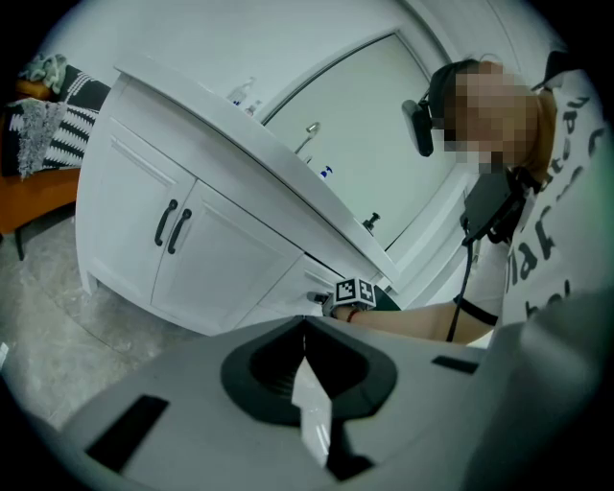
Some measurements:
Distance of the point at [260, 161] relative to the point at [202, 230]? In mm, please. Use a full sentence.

The distance of the point at [202, 230] from the point at [260, 161] is about 188 millimetres.

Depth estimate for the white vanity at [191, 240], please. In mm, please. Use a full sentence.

The white vanity at [191, 240] sits 271 millimetres from the camera.

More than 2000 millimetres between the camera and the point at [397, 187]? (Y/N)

N

